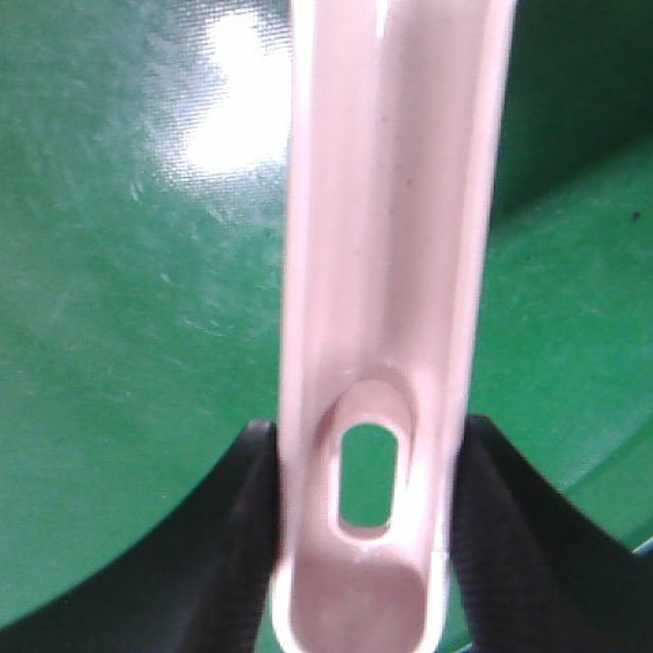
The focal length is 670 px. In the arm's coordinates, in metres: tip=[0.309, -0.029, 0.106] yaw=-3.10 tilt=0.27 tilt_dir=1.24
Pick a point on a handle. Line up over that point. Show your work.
Handle: at (384, 271)
Going straight down, the gripper lands at: (370, 433)
Offset right in the image ≈ 0.000 m
Offset up in the image ≈ 0.029 m
Image right, in the arm's axes = (cos(yaw), sin(yaw)) = (cos(-3.10), sin(-3.10)) = (-0.999, -0.042)
Image up, in the arm's axes = (-sin(yaw), cos(yaw)) = (0.042, -0.999)
Move = offset right × image right + offset up × image up = 0.000 × (-0.999, -0.042) + 0.029 × (0.042, -0.999) = (0.001, -0.029) m
Goal = tip + move = (0.309, -0.029) + (0.001, -0.029) = (0.310, -0.058) m
Distance to move = √(0.001² + (-0.029)²) = 0.029 m
Already lined up (within 0.02 m)? 0.029 ≥ 0.02, so no
